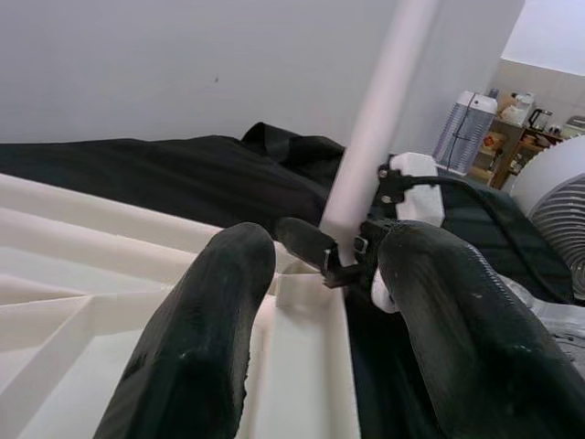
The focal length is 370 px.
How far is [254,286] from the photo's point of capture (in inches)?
3.14

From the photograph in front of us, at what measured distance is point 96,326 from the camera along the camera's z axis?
20.3 centimetres

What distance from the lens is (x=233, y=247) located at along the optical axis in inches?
3.19

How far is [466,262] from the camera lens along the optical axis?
0.069 m

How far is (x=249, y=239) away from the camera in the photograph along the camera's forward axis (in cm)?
8.9

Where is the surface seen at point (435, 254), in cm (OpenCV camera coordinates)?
(2.7, 0.7, 7.4)

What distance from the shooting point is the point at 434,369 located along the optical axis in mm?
68

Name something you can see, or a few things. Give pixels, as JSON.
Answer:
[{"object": "appliance", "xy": [466, 128]}, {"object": "fan", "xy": [559, 215]}]

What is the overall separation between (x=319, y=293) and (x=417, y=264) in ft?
0.669

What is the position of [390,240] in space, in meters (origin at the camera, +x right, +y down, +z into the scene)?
(0.024, 0.005, 0.096)

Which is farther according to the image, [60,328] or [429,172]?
[429,172]

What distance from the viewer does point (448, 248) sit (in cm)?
7.4

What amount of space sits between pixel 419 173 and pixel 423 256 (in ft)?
0.682

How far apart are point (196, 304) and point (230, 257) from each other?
0.63 inches

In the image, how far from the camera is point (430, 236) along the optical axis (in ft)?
0.267
